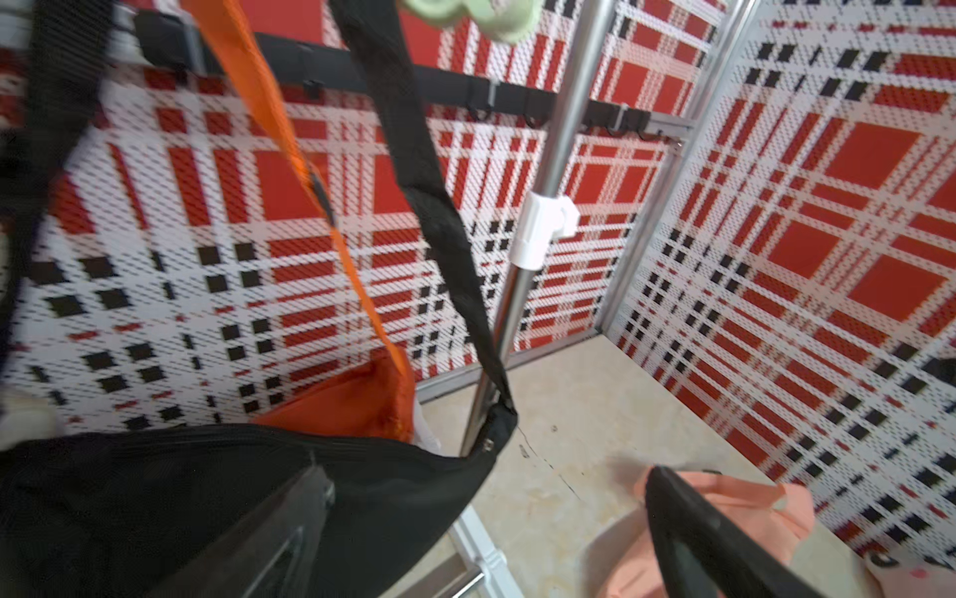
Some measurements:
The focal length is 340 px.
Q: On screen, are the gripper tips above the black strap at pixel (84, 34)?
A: no
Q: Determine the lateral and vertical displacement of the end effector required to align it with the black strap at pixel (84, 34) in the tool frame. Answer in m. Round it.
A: left 0.25 and up 0.13
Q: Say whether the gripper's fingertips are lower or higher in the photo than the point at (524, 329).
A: lower
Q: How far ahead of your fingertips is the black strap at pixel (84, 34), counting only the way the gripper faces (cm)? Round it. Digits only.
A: 19
